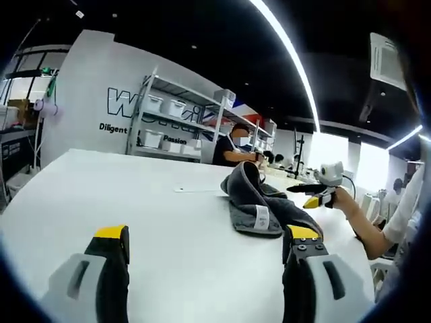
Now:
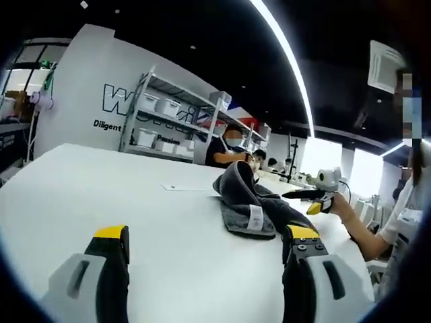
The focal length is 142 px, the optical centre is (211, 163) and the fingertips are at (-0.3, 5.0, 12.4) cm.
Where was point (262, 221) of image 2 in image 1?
[268, 221]
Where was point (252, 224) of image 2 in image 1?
[258, 224]
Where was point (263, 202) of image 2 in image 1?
[269, 202]
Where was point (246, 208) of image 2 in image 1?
[253, 208]
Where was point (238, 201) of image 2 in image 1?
[245, 201]
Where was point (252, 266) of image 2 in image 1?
[258, 265]
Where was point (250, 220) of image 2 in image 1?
[257, 220]
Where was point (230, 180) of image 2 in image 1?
[237, 181]
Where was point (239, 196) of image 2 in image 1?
[246, 197]
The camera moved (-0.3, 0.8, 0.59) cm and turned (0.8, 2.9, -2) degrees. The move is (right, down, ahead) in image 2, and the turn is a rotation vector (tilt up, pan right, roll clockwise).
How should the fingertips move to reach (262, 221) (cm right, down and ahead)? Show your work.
In image 1: (268, 221)
Lens distortion: too large to triangulate
Depth ≈ 24.1 cm
Right of the camera ≈ 9.7 cm
Down from the camera ≈ 11.2 cm
From the fingertips = (right, down, depth) - fingertips = (9.7, 11.2, 24.1) - (-0.3, 5.0, 12.4) = (10.0, 6.2, 11.7) cm
Is that point where the fingertips would close? no
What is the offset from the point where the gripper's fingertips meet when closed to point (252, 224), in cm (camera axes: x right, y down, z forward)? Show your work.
In image 1: (258, 224)
Lens distortion: small
Without the rotation = (258, 224) rotated by (-0.8, -2.9, 2) degrees = (248, 227)
Parallax in x = 248 - 252 = -4 px, too small to triangulate
Depth ≈ 23.5 cm
Right of the camera ≈ 7.5 cm
Down from the camera ≈ 11.2 cm
From the fingertips = (right, down, depth) - fingertips = (7.5, 11.2, 23.5) - (-0.3, 5.0, 12.4) = (7.8, 6.2, 11.1) cm
Is that point where the fingertips would close? no
